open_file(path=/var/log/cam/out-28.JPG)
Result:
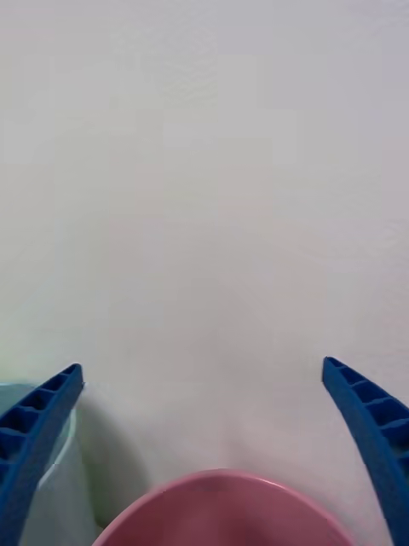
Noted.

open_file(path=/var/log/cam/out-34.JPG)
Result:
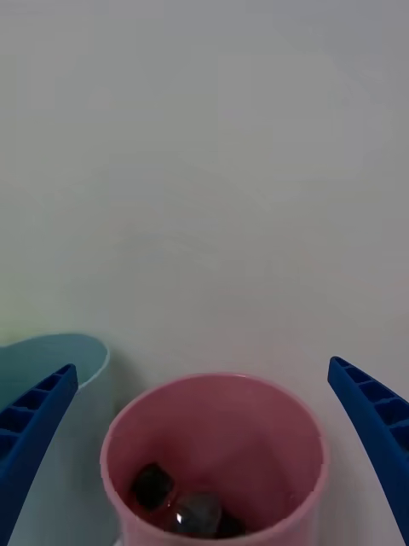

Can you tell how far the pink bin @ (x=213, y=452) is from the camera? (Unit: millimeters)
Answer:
333
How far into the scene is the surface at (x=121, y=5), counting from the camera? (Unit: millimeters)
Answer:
307
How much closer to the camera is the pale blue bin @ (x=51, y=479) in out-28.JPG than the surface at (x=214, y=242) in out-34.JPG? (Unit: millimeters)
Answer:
84
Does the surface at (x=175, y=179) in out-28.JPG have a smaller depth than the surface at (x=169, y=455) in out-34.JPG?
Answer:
Yes
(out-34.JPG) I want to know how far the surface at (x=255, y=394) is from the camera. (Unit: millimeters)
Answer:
313
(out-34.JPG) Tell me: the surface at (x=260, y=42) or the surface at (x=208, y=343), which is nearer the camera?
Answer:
surface at (x=260, y=42)
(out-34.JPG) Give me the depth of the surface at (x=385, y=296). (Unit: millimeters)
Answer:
271
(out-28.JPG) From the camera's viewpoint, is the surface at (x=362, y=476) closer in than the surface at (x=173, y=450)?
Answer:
Yes
